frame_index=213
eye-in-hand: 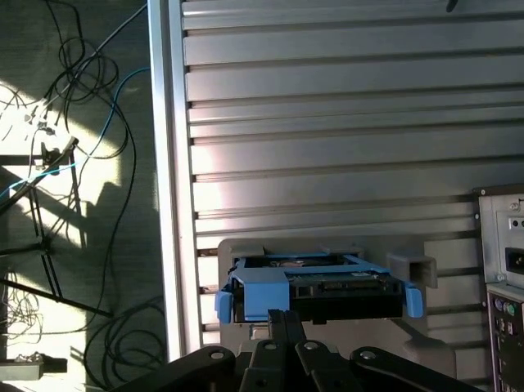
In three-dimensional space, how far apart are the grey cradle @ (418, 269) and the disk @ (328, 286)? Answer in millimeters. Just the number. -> 174
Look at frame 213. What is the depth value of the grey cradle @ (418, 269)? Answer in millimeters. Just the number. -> 320
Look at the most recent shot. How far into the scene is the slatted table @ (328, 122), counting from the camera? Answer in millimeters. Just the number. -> 351
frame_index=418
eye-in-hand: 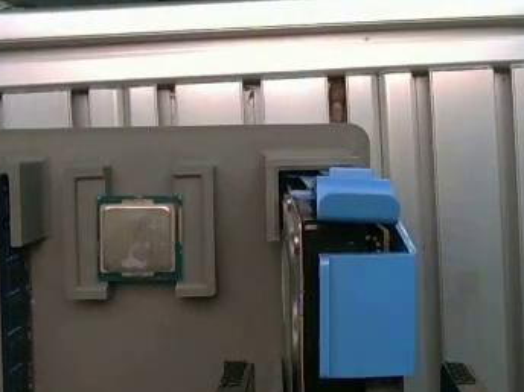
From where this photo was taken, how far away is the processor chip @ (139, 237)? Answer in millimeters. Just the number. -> 269
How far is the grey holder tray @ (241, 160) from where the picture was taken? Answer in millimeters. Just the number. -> 276
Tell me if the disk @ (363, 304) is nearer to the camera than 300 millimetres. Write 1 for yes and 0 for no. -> 1
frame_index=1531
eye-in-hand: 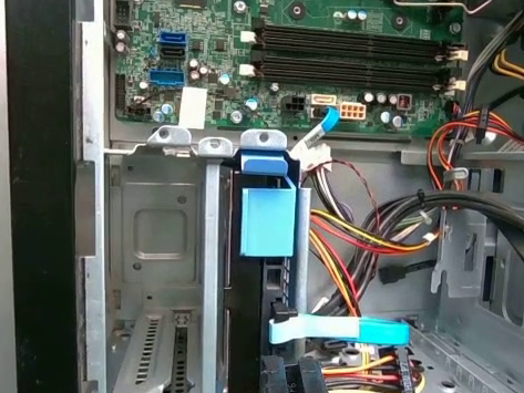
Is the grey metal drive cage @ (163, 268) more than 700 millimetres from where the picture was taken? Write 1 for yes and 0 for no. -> 0
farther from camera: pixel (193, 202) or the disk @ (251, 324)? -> pixel (193, 202)
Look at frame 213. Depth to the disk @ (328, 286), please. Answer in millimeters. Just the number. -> 192
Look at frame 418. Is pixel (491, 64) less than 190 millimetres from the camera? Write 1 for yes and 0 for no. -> 0
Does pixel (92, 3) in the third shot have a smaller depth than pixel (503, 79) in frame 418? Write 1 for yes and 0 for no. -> 1
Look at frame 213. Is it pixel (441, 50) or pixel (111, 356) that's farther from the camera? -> pixel (111, 356)
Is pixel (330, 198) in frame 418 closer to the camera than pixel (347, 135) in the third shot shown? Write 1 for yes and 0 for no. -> 1
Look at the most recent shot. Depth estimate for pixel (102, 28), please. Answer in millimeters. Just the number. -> 144
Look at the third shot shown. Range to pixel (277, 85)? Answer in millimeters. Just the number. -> 296
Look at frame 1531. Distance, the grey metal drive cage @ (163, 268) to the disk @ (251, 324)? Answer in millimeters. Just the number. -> 159
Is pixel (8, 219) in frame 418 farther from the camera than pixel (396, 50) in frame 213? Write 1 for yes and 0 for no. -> 0
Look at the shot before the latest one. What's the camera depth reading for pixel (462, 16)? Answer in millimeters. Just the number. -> 274
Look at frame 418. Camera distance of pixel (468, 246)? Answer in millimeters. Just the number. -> 285
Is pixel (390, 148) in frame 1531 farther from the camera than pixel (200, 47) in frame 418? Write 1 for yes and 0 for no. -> 1
